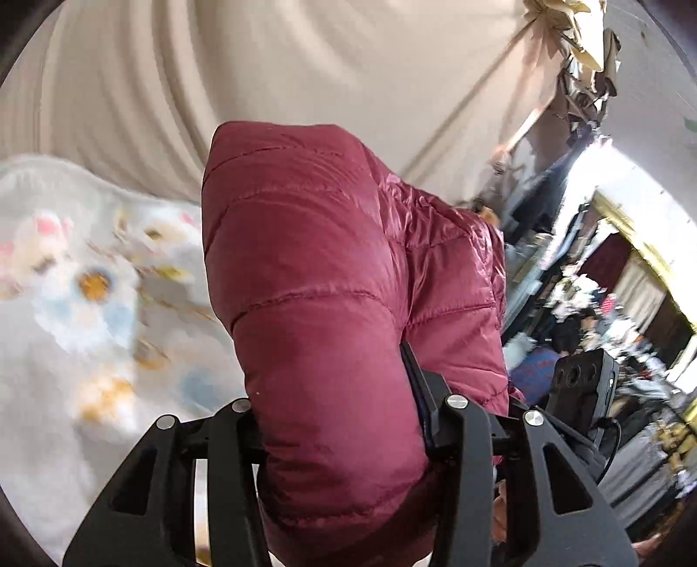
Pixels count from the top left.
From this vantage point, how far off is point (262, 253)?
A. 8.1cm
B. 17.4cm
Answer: A
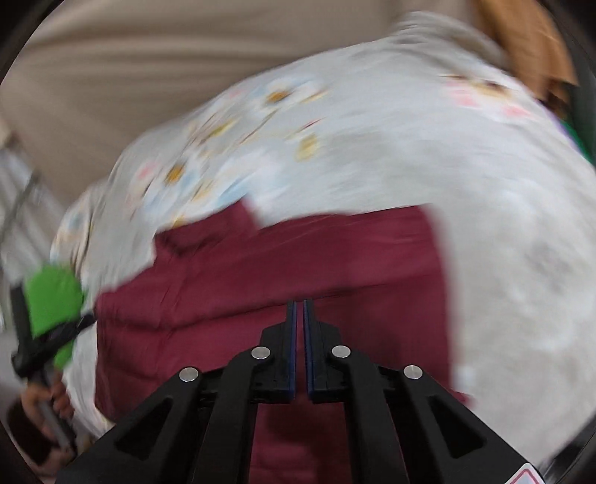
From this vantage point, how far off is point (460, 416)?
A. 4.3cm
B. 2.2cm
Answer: A
